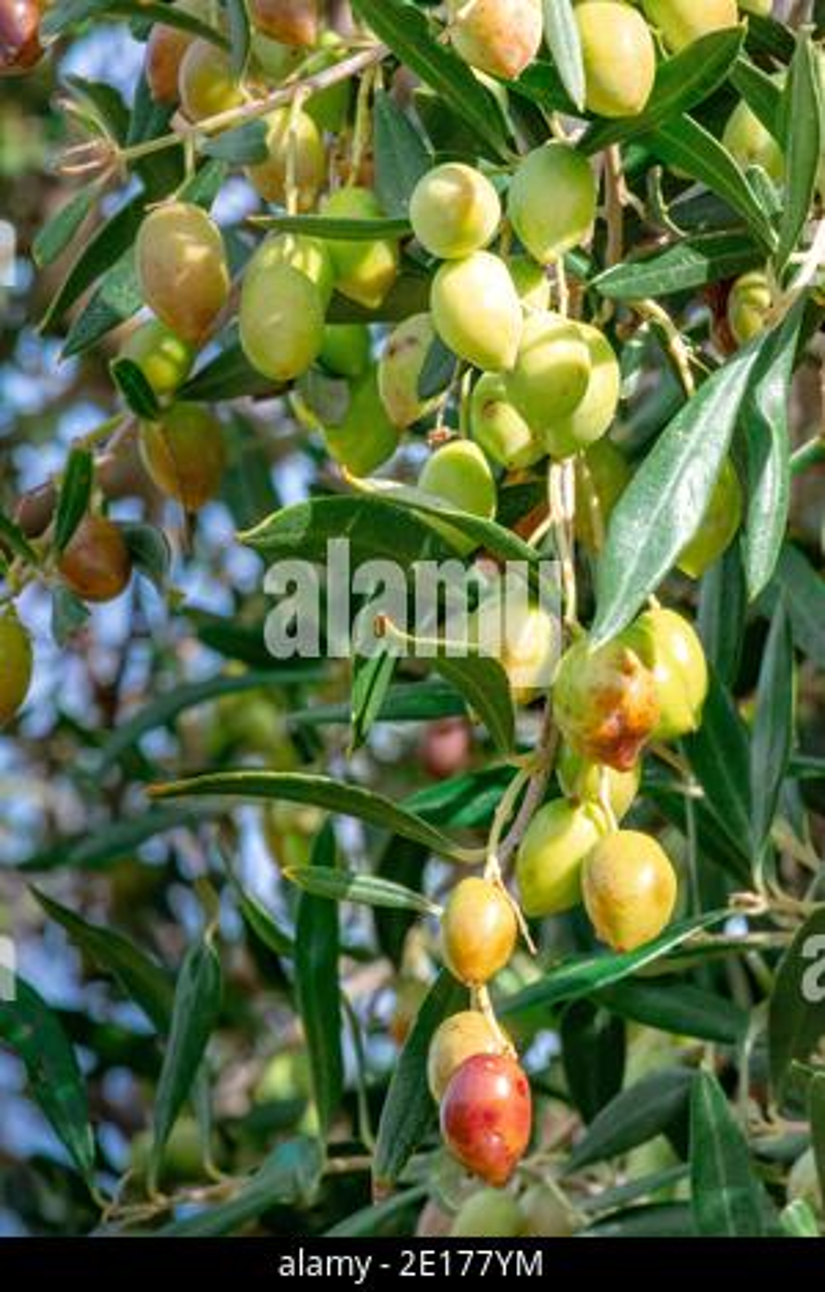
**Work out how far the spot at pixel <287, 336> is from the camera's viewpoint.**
From the viewpoint of this photo, the spot at pixel <287, 336> is 64.7 centimeters away.

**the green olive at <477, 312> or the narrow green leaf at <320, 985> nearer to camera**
Of the green olive at <477, 312> and the narrow green leaf at <320, 985>, the shallower in depth is the green olive.

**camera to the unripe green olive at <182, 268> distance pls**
The estimated depth of the unripe green olive at <182, 268> from the camera is 66.6 centimeters.

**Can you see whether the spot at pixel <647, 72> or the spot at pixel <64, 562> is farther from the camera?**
Between the spot at pixel <64, 562> and the spot at pixel <647, 72>, the one that lies farther from the camera is the spot at pixel <64, 562>.

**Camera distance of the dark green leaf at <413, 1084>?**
From where the picture was taken, the dark green leaf at <413, 1084> is about 67.9 centimeters away.

